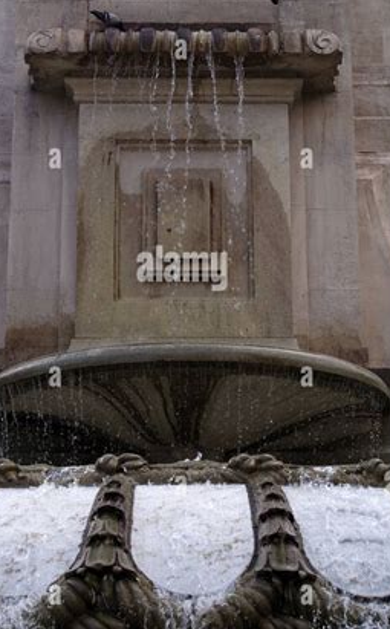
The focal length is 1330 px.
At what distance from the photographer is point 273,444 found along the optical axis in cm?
918

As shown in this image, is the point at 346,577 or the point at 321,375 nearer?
the point at 346,577

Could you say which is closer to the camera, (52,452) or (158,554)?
(158,554)

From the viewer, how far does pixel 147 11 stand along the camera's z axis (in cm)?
1123

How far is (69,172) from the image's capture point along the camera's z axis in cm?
1110

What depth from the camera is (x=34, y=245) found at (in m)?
11.0

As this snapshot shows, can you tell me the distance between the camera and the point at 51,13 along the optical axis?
11304 millimetres

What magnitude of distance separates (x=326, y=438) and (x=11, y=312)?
2929 millimetres

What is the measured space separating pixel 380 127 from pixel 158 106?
2817 millimetres

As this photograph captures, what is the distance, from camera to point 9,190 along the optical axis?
11862 mm

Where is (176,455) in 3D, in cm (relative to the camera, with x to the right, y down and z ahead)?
(-12, 95, 902)

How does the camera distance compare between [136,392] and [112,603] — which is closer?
[112,603]

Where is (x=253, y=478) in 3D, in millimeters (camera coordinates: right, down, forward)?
(296, 832, 6793)

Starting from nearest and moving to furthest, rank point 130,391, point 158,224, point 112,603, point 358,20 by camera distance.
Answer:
point 112,603
point 130,391
point 158,224
point 358,20

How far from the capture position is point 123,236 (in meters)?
10.4

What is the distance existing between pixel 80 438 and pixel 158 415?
0.59 m

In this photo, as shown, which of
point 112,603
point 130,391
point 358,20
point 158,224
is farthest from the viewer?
point 358,20

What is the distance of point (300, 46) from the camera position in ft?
35.0

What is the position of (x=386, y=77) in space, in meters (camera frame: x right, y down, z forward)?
(1.88, -2.33, 13.13)

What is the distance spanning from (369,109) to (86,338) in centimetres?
437

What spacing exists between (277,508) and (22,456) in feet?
12.0

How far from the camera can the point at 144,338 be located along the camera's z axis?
32.9 ft

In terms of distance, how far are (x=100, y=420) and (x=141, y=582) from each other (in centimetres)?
396
